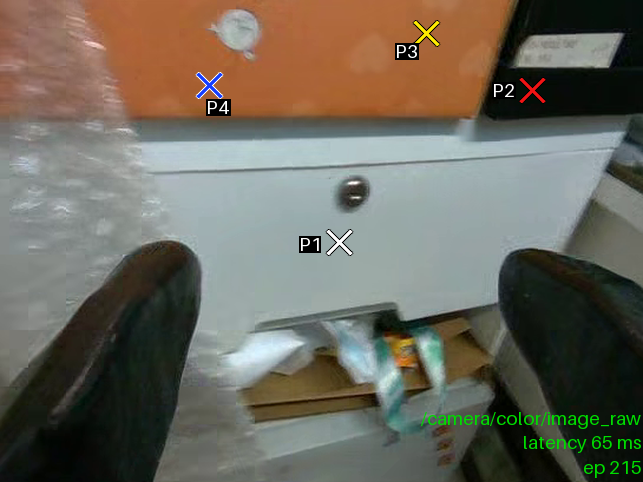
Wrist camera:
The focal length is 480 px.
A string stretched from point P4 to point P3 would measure 4.2 inches.
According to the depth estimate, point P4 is 8.5 inches from the camera.
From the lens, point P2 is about 10.4 inches away.
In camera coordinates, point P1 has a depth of 12.2 inches.
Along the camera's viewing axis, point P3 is 9.1 inches out.
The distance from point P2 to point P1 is 5.7 inches.
